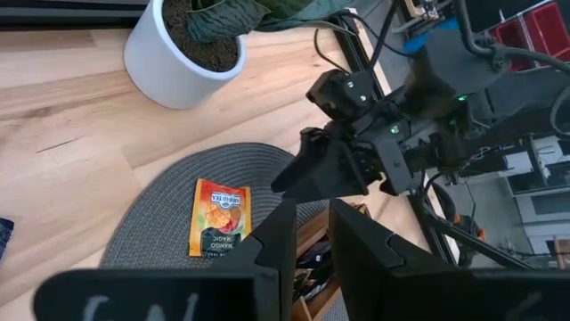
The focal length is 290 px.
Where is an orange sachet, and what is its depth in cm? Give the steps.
Pixel: (220, 226)
Endpoints: (217, 256), (225, 186)
Apparent span = √((225 − 217)² + (256 − 186)²) = 70 px
True span ≈ 7.1 cm
Distance from the camera = focal length × true span / apparent span = 290 × 7.1 / 70 = 29.4 cm
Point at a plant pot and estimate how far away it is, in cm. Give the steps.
Pixel: (171, 79)
Endpoints: (128, 37), (228, 81)
Apparent span = √((228 − 128)² + (81 − 37)²) = 109 px
True span ≈ 9.9 cm
Distance from the camera = focal length × true span / apparent span = 290 × 9.9 / 109 = 26.3 cm
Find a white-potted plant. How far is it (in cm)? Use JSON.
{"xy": [184, 48], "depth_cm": 24.5}
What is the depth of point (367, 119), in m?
0.294
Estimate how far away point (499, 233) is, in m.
4.425
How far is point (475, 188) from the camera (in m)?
4.326
